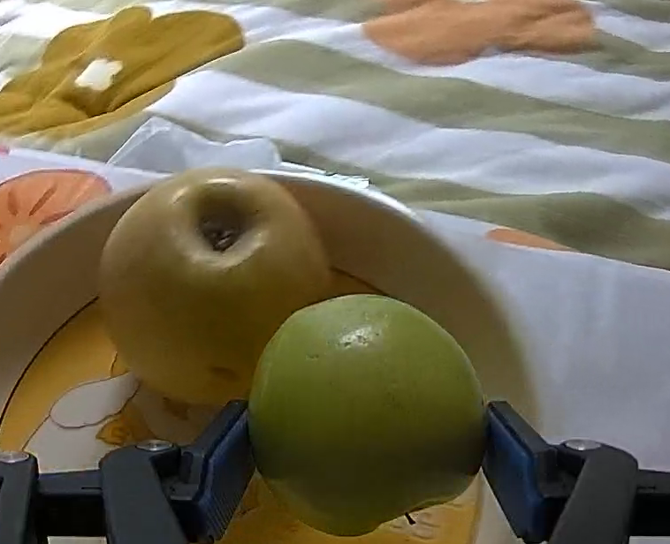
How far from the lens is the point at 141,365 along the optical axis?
193mm

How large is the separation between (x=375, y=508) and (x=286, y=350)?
0.035 metres

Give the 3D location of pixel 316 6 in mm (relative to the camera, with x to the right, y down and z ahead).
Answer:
(-22, -290, 680)

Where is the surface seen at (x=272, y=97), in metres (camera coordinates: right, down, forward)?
(-0.058, -0.159, 0.587)

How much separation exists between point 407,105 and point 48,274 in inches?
16.72

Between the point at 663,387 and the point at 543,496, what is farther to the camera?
the point at 663,387

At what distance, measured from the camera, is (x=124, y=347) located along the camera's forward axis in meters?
0.194

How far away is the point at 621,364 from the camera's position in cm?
21.6

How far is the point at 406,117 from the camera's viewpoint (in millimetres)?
574

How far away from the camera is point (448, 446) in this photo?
0.119m

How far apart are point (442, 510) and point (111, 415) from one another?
0.369ft

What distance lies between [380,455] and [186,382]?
0.290ft

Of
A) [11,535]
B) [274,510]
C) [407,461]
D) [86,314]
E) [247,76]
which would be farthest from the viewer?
[247,76]

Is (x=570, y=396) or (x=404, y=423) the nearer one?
(x=404, y=423)

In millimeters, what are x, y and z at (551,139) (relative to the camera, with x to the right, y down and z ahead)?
(188, -115, 544)

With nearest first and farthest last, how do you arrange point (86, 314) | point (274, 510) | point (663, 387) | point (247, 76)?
point (274, 510)
point (663, 387)
point (86, 314)
point (247, 76)

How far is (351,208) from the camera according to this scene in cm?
22.6

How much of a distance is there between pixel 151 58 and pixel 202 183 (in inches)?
21.14

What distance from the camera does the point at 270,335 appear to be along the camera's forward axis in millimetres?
179

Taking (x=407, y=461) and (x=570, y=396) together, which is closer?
(x=407, y=461)

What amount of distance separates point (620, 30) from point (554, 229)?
1.073 ft

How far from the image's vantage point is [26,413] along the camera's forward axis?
21.1 centimetres
